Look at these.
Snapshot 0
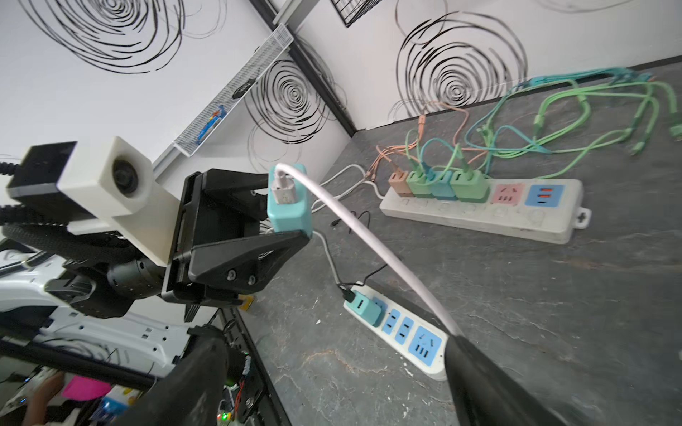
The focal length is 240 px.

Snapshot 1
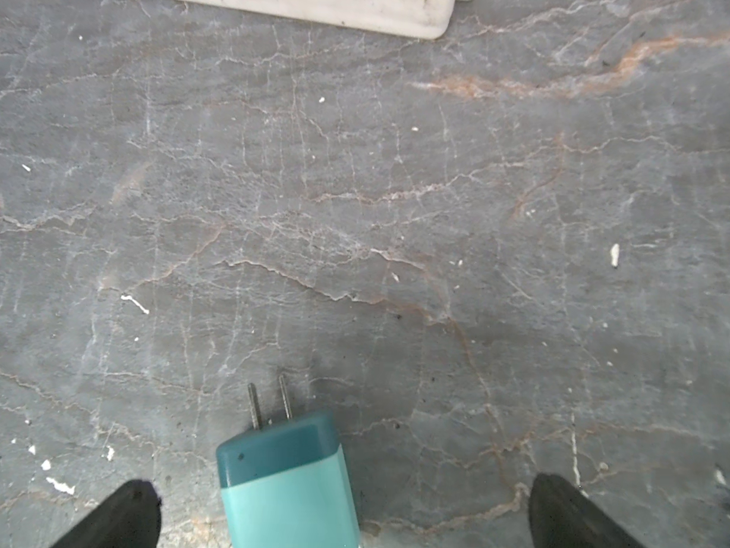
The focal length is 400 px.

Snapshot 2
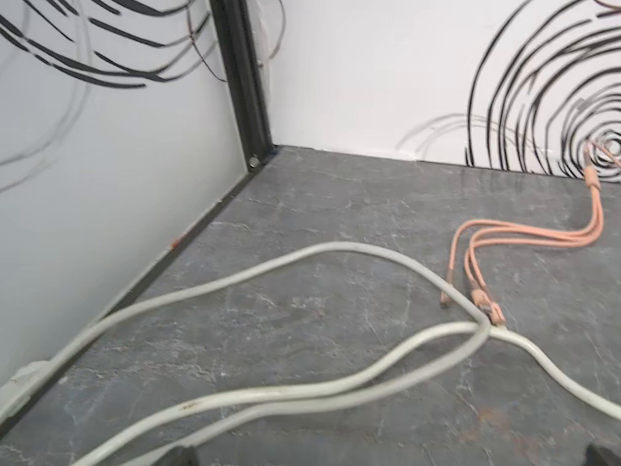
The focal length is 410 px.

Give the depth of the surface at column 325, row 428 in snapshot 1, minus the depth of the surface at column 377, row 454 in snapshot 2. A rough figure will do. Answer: -0.08 metres.
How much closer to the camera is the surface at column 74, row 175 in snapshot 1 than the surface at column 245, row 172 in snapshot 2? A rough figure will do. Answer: 0.39 metres.
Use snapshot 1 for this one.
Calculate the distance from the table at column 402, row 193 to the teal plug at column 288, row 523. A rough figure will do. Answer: 0.13 metres.
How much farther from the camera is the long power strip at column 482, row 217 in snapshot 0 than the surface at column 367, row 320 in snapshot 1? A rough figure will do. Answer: 0.19 metres.
